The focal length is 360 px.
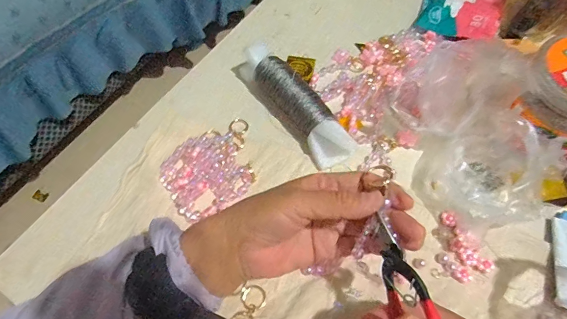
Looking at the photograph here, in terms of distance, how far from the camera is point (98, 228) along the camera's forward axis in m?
0.370

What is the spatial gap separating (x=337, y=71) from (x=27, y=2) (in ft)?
2.201

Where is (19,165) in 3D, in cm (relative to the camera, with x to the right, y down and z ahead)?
(-63.2, 1.4, 85.4)

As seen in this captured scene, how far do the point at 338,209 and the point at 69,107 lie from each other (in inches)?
35.58

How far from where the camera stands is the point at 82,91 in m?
0.922

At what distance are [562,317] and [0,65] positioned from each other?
0.954 metres

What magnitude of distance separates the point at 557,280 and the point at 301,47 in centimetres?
40.0

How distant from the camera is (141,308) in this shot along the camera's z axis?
0.262m

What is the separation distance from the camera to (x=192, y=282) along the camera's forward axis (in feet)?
0.861

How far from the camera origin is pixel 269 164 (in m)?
0.403

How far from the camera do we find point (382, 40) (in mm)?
480

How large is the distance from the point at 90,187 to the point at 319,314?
0.910ft

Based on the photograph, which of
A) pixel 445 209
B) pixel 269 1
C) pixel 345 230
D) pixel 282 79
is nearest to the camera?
pixel 345 230

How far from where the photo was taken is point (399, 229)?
0.842ft

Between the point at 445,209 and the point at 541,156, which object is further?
the point at 445,209

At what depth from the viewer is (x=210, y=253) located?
0.878ft

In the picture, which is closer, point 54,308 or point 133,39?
point 54,308

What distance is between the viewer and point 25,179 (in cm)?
93.6

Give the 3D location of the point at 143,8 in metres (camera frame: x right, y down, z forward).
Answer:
(-0.356, -0.384, 0.908)

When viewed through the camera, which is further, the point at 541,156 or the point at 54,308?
the point at 541,156

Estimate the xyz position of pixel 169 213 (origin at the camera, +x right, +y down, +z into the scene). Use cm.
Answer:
(-12.0, 5.7, 37.6)

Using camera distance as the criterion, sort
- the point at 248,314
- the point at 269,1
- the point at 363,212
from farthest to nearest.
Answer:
1. the point at 269,1
2. the point at 248,314
3. the point at 363,212

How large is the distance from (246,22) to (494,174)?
380 millimetres
